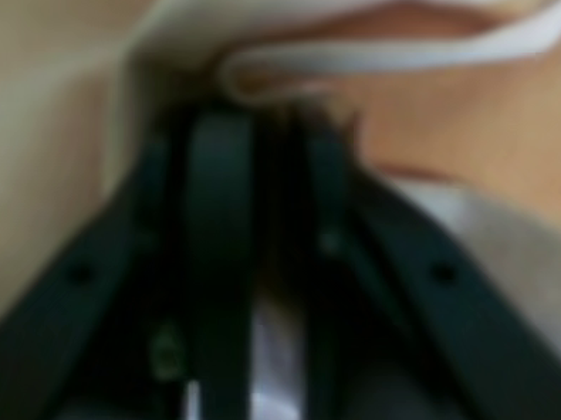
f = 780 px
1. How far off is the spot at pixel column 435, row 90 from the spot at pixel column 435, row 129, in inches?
approx 0.3 inches
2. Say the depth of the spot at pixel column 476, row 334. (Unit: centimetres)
About 7.4 centimetres from the camera.
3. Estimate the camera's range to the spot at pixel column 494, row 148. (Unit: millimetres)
133 millimetres or so.
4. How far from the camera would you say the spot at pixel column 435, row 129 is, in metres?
The depth is 0.132 metres.
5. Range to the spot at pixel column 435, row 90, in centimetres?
Looks like 13.1 centimetres.
